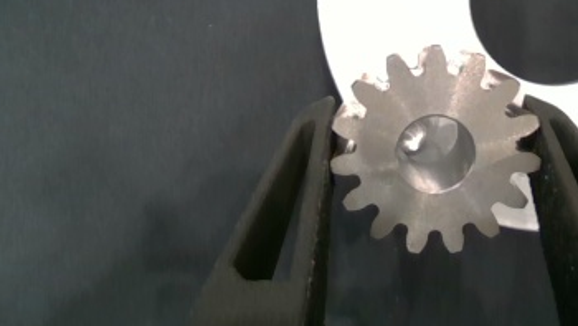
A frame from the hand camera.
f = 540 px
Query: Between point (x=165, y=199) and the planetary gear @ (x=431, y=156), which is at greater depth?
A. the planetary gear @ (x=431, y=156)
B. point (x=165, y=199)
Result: B.
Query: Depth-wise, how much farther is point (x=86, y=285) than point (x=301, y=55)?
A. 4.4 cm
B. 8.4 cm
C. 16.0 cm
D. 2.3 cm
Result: A.
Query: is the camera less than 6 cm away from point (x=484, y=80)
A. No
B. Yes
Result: A.
